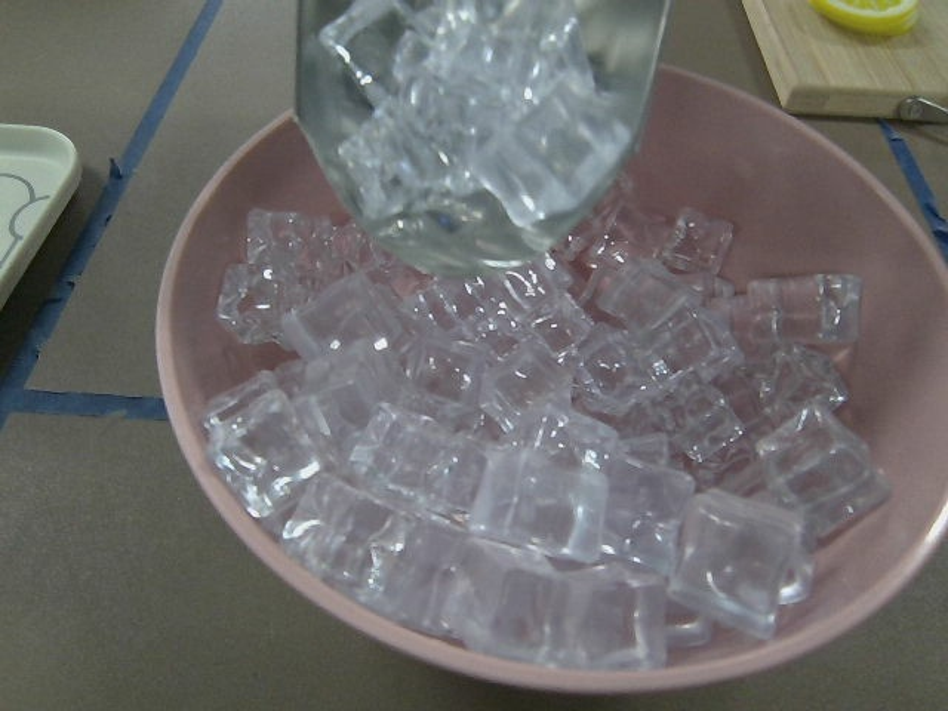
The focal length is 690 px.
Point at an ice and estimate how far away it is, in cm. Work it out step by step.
Location: (742, 544)
Edges: (718, 619), (762, 504)
Apparent size = sqrt((762 - 718)^2 + (619 - 504)^2) = 123 px
Physical size: about 3.2 cm
Depth = focal length * physical size / apparent size = 690 * 3.2 / 123 = 18.0 cm
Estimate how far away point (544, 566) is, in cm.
16.4
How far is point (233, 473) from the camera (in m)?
0.15
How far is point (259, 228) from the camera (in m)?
0.20
